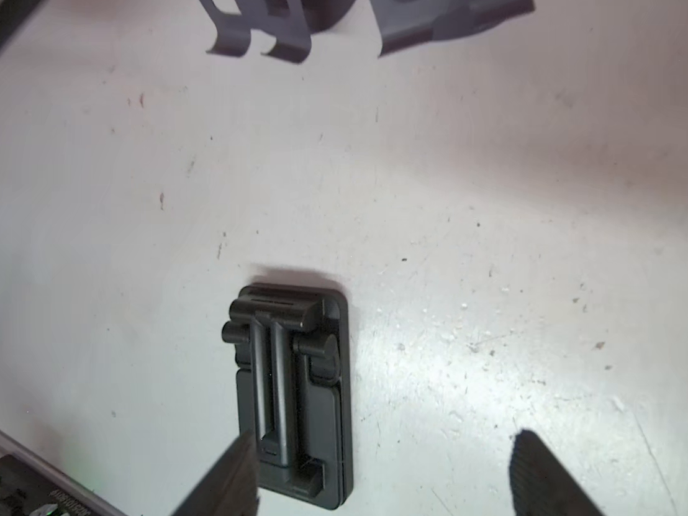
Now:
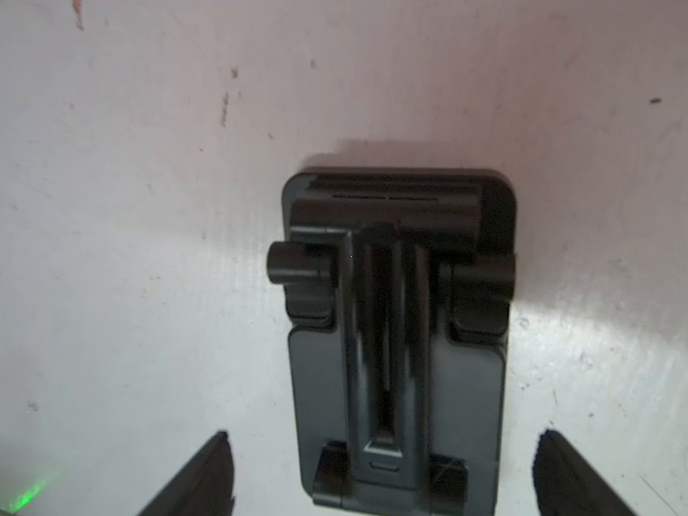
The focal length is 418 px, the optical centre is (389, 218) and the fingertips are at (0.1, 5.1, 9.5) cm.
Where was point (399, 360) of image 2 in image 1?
[279, 391]
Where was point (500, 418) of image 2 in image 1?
[337, 432]
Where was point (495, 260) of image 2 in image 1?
[323, 337]
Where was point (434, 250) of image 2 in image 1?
[291, 330]
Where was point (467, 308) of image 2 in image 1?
[317, 364]
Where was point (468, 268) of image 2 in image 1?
[306, 341]
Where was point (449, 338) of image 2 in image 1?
[309, 381]
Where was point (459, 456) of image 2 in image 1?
[319, 456]
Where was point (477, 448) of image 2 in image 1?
[327, 452]
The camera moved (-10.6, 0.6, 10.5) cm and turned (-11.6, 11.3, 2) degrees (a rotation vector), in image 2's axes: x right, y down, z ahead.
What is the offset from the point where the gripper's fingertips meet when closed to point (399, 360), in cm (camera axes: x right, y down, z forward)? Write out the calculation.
Match in image 1: (279, 391)
Lens distortion: small
With the camera's turn undone = (279, 391) rotated by (11.6, -11.3, -2) degrees = (200, 312)
Shift in x = 200 - 399 = -199 px
Pixels from centre = 200 - 389 = -189 px
Depth = (focal length * move right - pixels from centre * move ahead) / shift = (418 * (-10.6) - (-189) * 10.5) / (-199) = (-4430.8 - (-1984.5)) / (-199) = -2446.3 / (-199) = 12.3 cm
Right of the camera: about 0.3 cm
Down from the camera: about 3.9 cm
From the fingertips = (right, down, depth) - fingertips = (0.3, 3.9, 12.3) - (0.1, 5.1, 9.5) = (0.2, -1.2, 2.8) cm
Between the fingers? no
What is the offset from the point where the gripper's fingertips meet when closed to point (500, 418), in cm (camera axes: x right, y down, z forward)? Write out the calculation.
Match in image 1: (337, 432)
Lens distortion: small
With the camera's turn undone = (337, 432) rotated by (11.6, -11.3, -2) degrees = (263, 343)
Shift in x = 263 - 500 = -237 px
Pixels from centre = 263 - 389 = -126 px
Depth = (focal length * move right - pixels from centre * move ahead) / shift = (418 * (-10.6) - (-126) * 10.5) / (-237) = (-4430.8 - (-1323)) / (-237) = -3107.8 / (-237) = 13.1 cm
Right of the camera: about 3.5 cm
Down from the camera: about 5.8 cm
From the fingertips = (right, down, depth) - fingertips = (3.5, 5.8, 13.1) - (0.1, 5.1, 9.5) = (3.4, 0.7, 3.6) cm
Between the fingers? no
